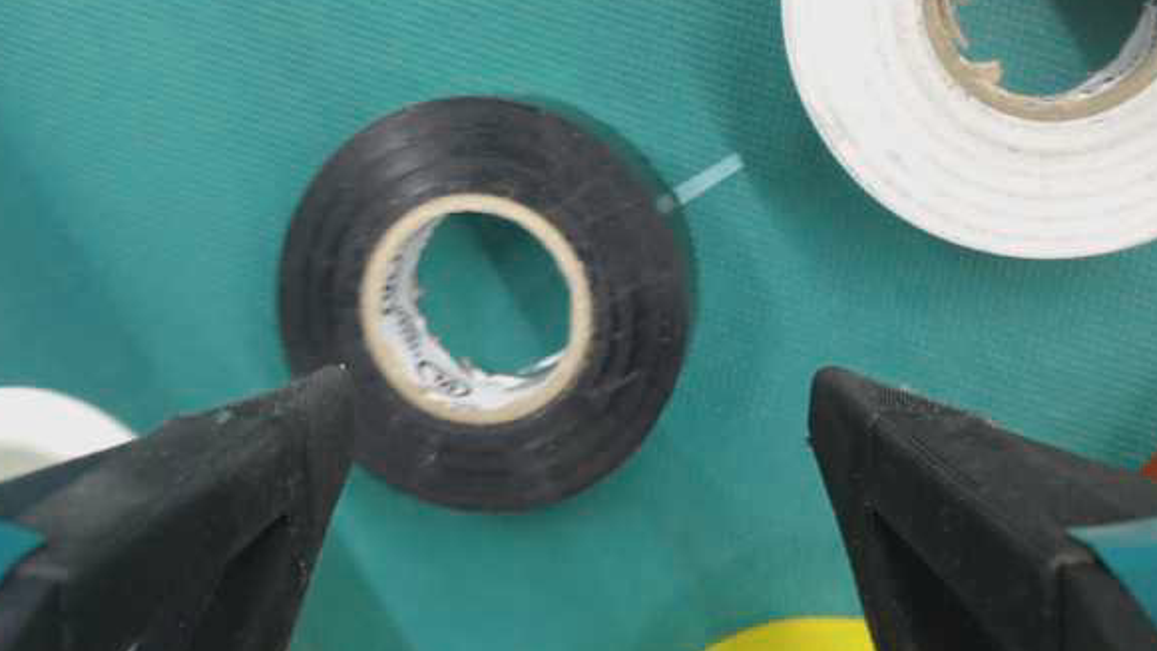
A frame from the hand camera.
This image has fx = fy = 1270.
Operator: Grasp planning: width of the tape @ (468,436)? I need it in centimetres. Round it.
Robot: 7
